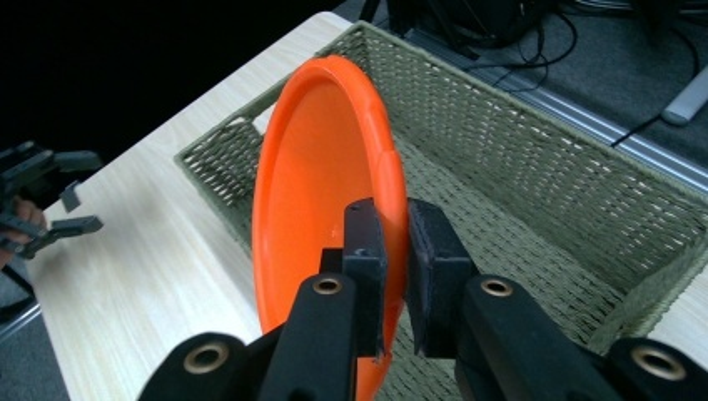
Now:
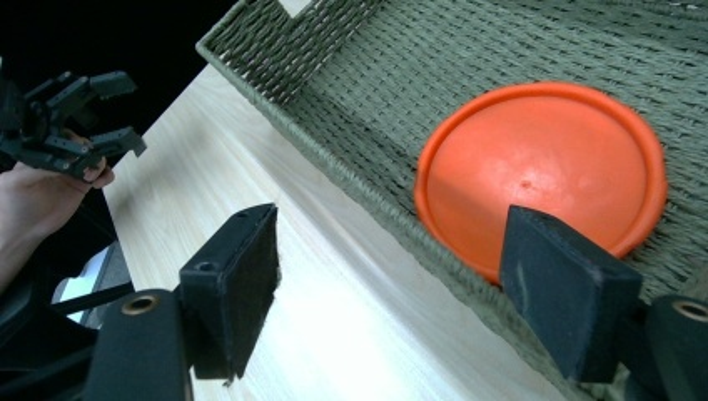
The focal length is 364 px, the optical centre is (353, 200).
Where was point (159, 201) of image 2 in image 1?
[95, 269]
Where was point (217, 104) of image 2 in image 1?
[168, 176]
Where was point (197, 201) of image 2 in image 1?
[142, 277]
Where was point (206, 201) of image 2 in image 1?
[152, 279]
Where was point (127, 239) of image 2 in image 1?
[52, 307]
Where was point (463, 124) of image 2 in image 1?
hidden
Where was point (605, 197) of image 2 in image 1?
hidden
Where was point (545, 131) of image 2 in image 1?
hidden
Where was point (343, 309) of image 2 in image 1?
out of view
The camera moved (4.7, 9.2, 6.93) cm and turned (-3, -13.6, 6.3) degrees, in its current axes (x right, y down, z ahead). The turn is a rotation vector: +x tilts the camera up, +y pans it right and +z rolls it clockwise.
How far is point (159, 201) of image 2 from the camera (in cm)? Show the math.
Same point in image 1: (95, 269)
Lens distortion: small
Without the rotation = (95, 269) rotated by (3, 13.6, -6.3) degrees = (216, 262)
Disparity in y = 262 - 201 = 61 px
Pixels from centre = 262 - 200 = 62 px
Depth = (focal length * move down - pixels from centre * move ahead) / disparity = (364 * 9.2 - 62 * 6.93) / 61 = (3348.8 - 429.66) / 61 = 2919.14 / 61 = 47.9 cm
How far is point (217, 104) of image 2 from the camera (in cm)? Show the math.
Same point in image 1: (168, 176)
Lens distortion: small
Without the rotation = (168, 176) rotated by (3, 13.6, -6.3) degrees = (264, 174)
Disparity in y = 174 - 104 = 70 px
Pixels from centre = 174 - 200 = -26 px
Depth = (focal length * move down - pixels from centre * move ahead) / disparity = (364 * 9.2 - (-26) * 6.93) / 70 = (3348.8 - (-180.18)) / 70 = 3528.98 / 70 = 50.4 cm
